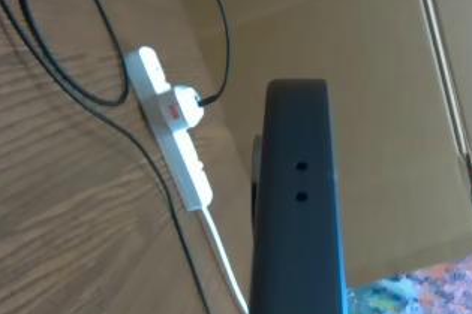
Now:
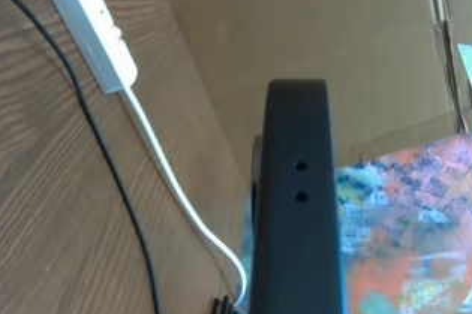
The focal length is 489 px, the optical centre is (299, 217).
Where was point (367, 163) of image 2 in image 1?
[403, 276]
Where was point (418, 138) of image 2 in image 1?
[449, 254]
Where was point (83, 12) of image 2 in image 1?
[178, 151]
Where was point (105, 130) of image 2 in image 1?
[187, 239]
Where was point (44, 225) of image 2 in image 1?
[145, 306]
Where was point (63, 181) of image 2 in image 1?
[158, 275]
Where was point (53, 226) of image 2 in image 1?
[150, 308]
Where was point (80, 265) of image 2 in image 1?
out of view
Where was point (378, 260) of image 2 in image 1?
out of view
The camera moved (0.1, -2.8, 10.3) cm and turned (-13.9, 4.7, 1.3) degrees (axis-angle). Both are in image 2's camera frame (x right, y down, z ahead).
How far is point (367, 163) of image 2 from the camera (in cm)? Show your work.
Same point in image 1: (403, 276)
Lens distortion: small
Without the rotation = (403, 276) rotated by (13.9, -4.7, -1.3) degrees = (362, 155)
Parallax in y = 155 - 163 = -8 px, too small to triangulate
Depth ~ 100.3 cm
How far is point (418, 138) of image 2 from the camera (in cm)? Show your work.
Same point in image 1: (449, 254)
Lens distortion: small
Without the rotation = (449, 254) rotated by (13.9, -4.7, -1.3) degrees = (407, 132)
Parallax in x = 407 - 418 = -11 px
Pixels from centre = 407 - 299 = 108 px
Depth = (focal length * move right - pixels from centre * move ahead) / parallax = (489 * 0.1 - 108 * 10.3) / (-11) = (48.9 - 1112.4) / (-11) = -1063.5 / (-11) = 96.7 cm
